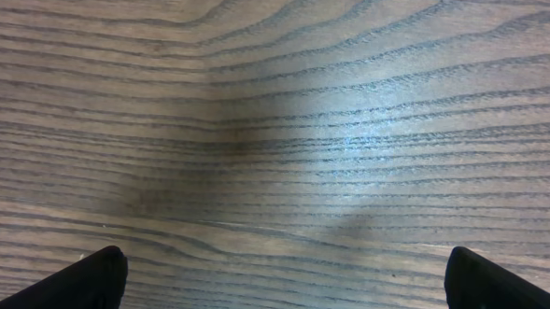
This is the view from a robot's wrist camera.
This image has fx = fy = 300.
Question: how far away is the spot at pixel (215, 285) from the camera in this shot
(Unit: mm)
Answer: 153 millimeters

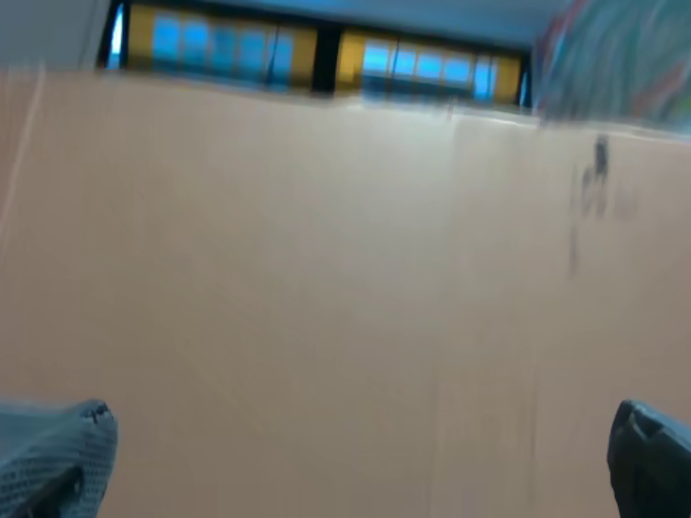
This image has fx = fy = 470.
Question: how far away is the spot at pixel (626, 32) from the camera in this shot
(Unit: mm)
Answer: 2429 millimeters

